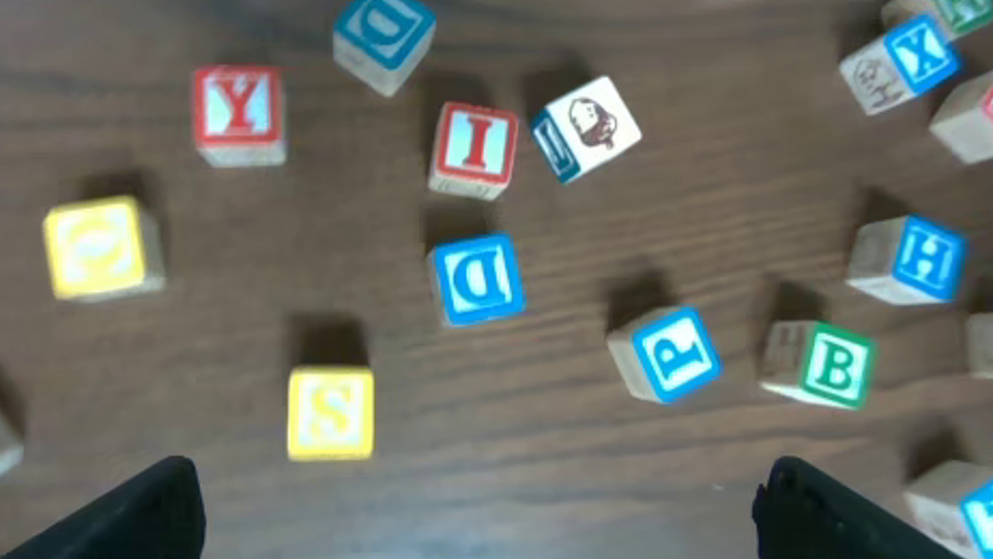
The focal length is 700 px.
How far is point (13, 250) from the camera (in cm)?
26.6
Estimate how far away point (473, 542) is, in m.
0.282
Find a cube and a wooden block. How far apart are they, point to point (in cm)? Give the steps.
Cube: at (587, 132), depth ~ 27.9 cm
Wooden block: at (99, 231), depth ~ 24.3 cm
Difference in the image plane ~ 18.1 cm
Depth difference = 27.9 - 24.3 = 3.6 cm
Distance = sqrt(difference in the image plane**2 + depth difference**2) = sqrt(18.1**2 + 3.6**2) = 18.5 cm
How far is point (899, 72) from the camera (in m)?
0.309
